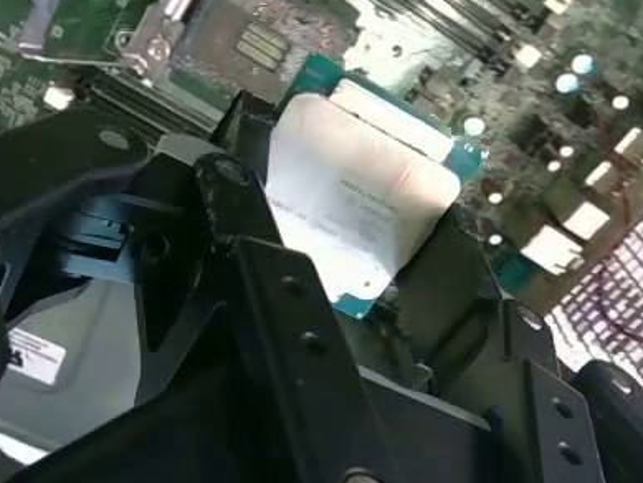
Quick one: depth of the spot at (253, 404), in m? That's 0.076 metres.
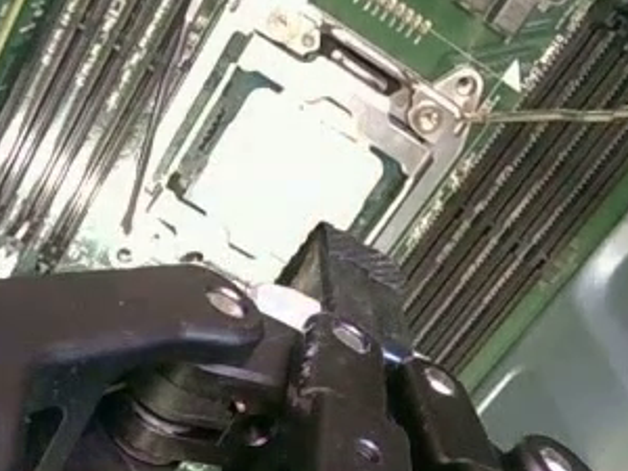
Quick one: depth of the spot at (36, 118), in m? That's 0.232 metres.
